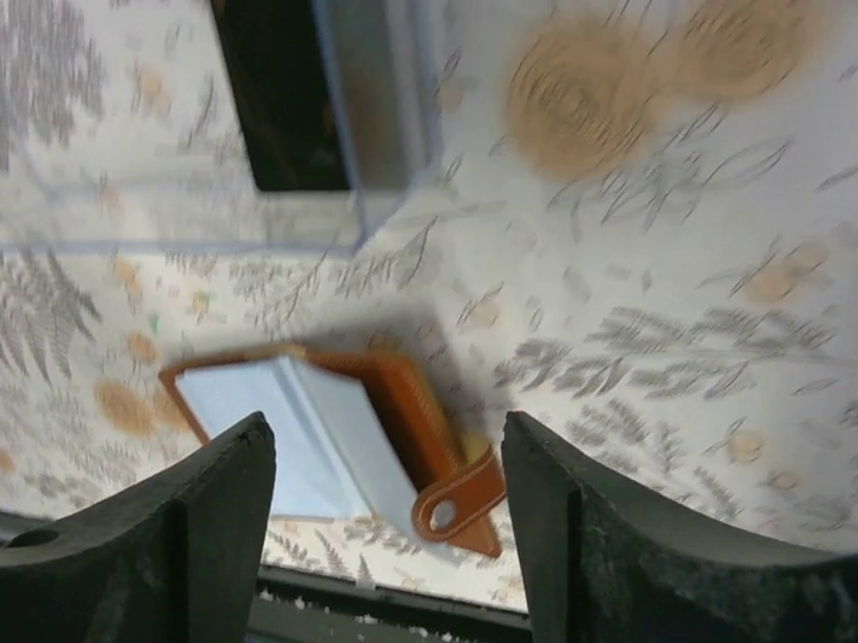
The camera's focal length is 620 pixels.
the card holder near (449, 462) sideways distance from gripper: 2.3 centimetres right
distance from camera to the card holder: 23.0 centimetres
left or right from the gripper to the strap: Right
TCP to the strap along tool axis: 1.7 centimetres
